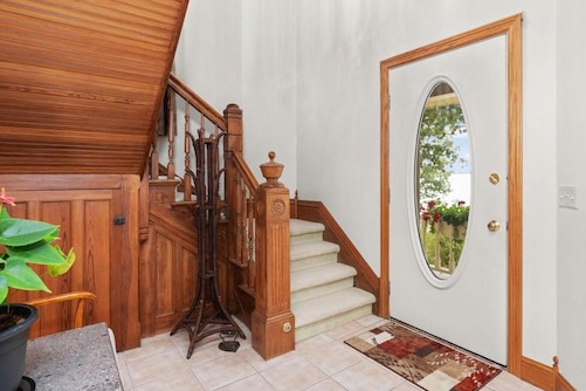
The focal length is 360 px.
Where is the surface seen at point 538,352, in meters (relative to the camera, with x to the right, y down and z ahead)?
(1.38, 0.88, 1.92)

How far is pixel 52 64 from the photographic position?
5.45 ft

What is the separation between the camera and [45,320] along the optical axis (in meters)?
2.35

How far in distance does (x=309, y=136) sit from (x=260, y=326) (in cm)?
201

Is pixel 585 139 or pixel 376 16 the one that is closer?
pixel 585 139

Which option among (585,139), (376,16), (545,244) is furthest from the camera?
(376,16)

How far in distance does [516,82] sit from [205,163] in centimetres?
212

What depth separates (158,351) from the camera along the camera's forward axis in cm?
252

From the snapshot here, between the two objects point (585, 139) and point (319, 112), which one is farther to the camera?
point (319, 112)

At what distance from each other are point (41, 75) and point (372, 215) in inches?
91.5

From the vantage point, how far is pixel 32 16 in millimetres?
1479

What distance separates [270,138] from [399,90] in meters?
1.69

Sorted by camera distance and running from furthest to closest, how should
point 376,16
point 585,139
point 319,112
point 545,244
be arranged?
point 319,112 → point 376,16 → point 545,244 → point 585,139

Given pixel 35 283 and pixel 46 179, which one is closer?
pixel 35 283

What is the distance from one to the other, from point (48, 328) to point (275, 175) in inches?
65.9

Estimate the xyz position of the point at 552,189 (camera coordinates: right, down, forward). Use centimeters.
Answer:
(142, -4, 183)

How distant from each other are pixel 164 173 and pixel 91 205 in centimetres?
76

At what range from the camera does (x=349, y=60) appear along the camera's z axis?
3162 mm

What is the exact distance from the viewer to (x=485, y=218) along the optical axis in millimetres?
2161

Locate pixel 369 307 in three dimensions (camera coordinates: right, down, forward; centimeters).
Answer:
(64, 93, 297)

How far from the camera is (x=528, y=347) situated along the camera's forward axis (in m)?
1.97

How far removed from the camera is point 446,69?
233 cm

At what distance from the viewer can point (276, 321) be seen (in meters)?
2.38
